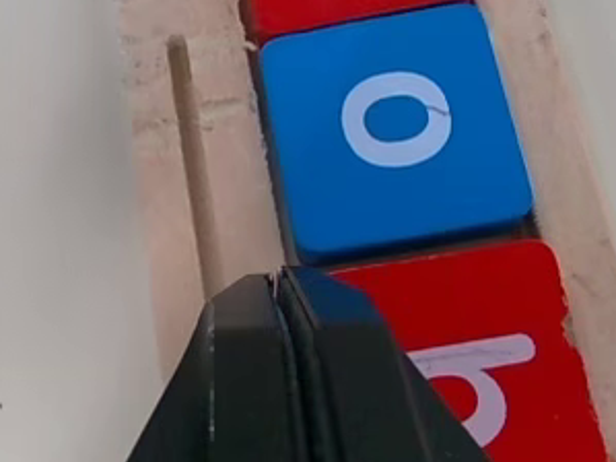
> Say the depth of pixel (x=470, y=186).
~10.9 centimeters
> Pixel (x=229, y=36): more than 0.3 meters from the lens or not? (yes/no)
No
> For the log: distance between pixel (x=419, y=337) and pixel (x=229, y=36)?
~5.3 centimeters
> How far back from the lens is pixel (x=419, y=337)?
~10.3 centimeters
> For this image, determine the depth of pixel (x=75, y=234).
~12.2 centimeters
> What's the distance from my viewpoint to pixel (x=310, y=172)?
~11.0 centimeters
